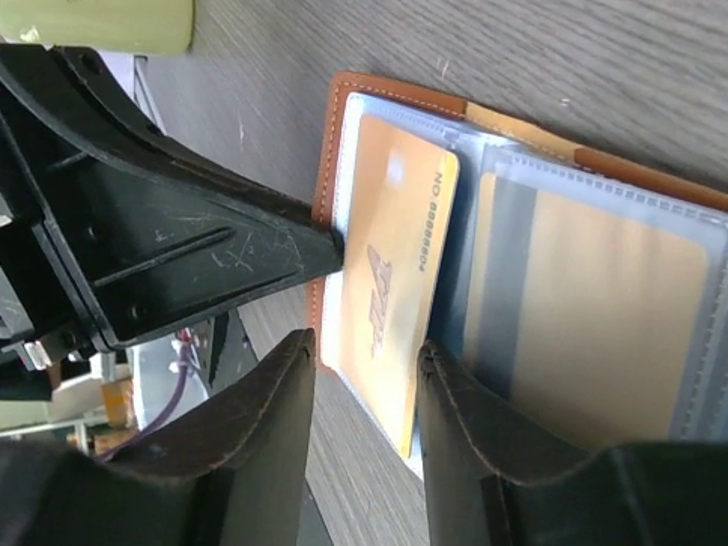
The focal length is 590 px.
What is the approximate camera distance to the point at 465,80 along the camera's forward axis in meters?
0.14

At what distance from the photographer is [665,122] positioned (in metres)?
0.10

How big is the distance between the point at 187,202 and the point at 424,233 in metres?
0.09

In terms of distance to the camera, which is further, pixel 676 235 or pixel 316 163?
pixel 316 163

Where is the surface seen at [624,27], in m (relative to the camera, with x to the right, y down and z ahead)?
(0.046, -0.043, 0.101)

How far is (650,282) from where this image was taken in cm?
9.1

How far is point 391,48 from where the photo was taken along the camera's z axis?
0.563ft

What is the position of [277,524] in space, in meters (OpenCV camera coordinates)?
(-0.013, 0.039, 0.091)

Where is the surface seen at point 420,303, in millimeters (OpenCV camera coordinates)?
(14, 7, 146)

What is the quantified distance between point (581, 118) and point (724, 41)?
2.9cm

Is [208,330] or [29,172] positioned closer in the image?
[29,172]

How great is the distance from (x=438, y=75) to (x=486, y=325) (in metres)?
0.07

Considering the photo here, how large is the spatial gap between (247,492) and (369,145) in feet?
0.37

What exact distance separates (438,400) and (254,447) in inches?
1.44

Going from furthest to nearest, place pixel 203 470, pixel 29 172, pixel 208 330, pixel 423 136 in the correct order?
pixel 208 330, pixel 29 172, pixel 423 136, pixel 203 470

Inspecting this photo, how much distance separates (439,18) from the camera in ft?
0.49

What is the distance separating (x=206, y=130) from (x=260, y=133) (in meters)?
0.11

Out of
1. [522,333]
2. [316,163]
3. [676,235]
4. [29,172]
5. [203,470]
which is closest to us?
[203,470]

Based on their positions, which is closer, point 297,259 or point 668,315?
point 668,315

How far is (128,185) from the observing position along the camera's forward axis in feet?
0.62

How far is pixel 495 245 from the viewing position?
12.3cm

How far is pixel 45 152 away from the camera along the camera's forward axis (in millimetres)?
183

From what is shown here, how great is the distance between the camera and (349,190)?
0.18m
